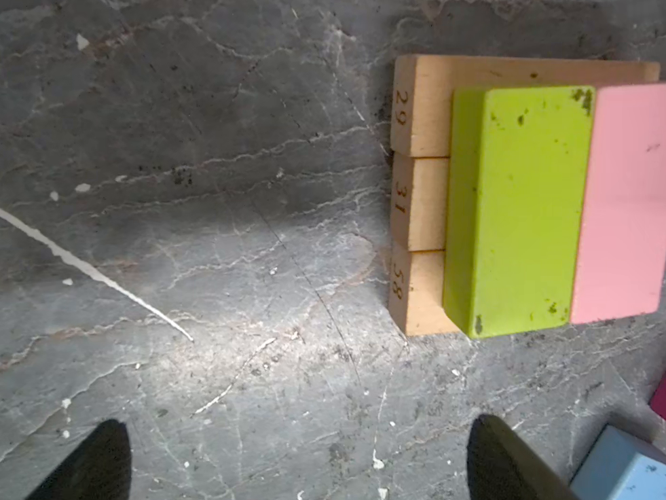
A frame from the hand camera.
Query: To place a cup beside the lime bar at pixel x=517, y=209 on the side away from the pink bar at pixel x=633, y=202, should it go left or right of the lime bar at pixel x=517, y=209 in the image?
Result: Left.
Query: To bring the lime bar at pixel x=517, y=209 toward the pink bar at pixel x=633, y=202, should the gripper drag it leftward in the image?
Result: No.
